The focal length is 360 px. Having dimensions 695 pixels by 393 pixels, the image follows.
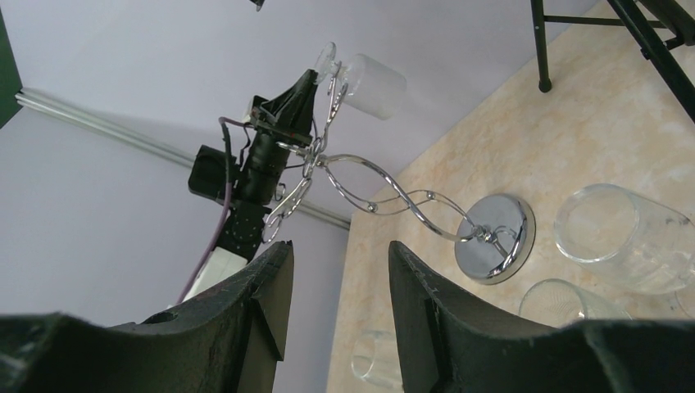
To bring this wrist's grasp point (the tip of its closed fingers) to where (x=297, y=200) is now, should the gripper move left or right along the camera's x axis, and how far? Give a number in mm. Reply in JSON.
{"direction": "left", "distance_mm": 64}

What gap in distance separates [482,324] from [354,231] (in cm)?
102.8

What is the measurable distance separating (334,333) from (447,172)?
1.706ft

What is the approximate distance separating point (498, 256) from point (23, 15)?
1.006 m

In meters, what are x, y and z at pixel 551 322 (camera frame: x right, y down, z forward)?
(0.181, 0.111, 0.313)

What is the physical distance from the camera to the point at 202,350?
55mm

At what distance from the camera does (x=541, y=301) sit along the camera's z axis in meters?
0.326

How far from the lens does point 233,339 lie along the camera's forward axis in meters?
0.070

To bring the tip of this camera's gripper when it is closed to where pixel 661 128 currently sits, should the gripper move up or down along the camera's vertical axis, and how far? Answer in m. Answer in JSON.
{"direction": "up", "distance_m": 0.100}

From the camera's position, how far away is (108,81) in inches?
32.43

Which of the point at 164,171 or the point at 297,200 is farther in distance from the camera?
the point at 164,171

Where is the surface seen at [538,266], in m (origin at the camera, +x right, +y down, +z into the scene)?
(0.257, 0.091, 0.473)

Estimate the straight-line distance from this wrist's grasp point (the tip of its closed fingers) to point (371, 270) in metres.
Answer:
0.767

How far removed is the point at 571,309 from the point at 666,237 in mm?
101

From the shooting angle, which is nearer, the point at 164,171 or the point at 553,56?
the point at 553,56

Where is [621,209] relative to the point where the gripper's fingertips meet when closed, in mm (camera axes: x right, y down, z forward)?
(185, -14, 83)

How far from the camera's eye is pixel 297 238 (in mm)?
1095

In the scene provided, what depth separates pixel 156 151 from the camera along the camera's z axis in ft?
3.202

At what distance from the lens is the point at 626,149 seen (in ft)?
1.399

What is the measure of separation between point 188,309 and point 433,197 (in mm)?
709

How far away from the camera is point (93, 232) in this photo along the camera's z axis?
0.830 metres

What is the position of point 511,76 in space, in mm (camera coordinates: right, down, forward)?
(320, -238, 686)

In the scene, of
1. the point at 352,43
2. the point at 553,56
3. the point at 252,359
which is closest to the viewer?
the point at 252,359

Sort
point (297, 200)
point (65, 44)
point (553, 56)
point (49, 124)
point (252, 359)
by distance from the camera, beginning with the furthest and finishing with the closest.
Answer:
point (49, 124) > point (65, 44) > point (553, 56) > point (297, 200) > point (252, 359)

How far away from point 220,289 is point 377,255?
32.30 inches

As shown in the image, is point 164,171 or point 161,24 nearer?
point 161,24

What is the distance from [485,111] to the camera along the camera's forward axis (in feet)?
2.350
